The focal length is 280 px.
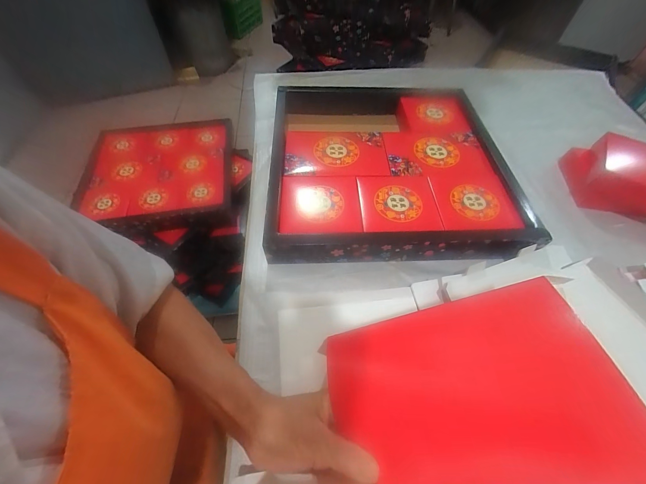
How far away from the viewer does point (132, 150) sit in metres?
0.942

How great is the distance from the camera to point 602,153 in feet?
1.758

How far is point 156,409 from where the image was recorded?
0.729ft

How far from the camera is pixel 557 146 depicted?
0.665 meters

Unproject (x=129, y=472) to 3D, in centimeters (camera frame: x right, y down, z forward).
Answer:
(-12.1, 14.4, 17.4)

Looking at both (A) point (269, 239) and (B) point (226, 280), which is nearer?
(A) point (269, 239)

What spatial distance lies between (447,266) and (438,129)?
0.304 meters

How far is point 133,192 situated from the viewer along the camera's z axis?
2.733ft

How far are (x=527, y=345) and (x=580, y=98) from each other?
2.711 feet

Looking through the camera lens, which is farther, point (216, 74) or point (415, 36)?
point (216, 74)

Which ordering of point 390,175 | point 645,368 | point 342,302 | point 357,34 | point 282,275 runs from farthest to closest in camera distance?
point 357,34 → point 390,175 → point 282,275 → point 342,302 → point 645,368

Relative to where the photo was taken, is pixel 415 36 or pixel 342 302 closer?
pixel 342 302

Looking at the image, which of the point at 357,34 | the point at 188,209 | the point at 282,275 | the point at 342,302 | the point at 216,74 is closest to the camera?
the point at 342,302

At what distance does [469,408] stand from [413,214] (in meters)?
0.292

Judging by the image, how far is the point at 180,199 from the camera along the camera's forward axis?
0.816 meters

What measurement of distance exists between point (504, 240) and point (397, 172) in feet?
0.685

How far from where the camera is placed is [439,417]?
229mm

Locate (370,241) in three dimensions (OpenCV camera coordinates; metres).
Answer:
(0.070, 0.000, 0.407)

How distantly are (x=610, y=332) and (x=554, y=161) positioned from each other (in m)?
0.590

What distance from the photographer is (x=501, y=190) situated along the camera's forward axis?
521 mm

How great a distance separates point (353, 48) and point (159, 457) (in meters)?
1.130

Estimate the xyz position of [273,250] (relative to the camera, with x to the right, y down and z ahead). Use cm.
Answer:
(-7.3, 1.2, 41.1)

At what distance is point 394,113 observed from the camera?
0.666m
